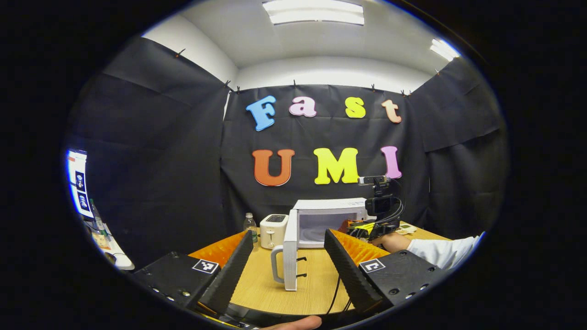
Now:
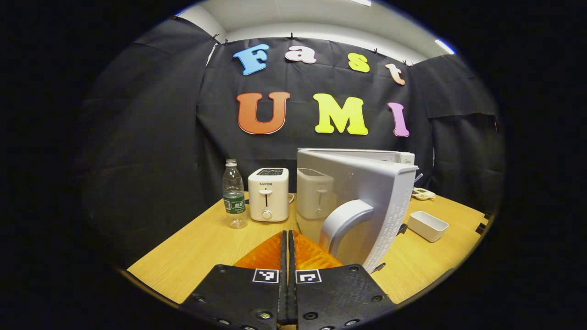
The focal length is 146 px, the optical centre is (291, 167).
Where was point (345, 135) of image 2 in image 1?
[339, 184]
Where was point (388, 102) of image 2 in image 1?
[381, 147]
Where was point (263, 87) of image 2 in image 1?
[272, 144]
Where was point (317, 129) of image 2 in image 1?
[316, 181]
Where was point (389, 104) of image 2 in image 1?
[382, 149]
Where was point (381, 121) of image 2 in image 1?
[374, 167]
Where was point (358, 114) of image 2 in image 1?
[352, 164]
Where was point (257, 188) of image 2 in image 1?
[265, 230]
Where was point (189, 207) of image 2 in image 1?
[214, 236]
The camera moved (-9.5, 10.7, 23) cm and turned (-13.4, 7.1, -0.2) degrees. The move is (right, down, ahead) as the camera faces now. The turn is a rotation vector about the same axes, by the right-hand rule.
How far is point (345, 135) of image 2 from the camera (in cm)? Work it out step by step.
Match in image 1: (339, 184)
Lens distortion: too large to triangulate
Estimated depth ≈ 80.8 cm
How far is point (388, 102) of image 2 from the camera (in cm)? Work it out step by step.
Match in image 1: (381, 147)
Lens distortion: too large to triangulate
Estimated depth ≈ 77.4 cm
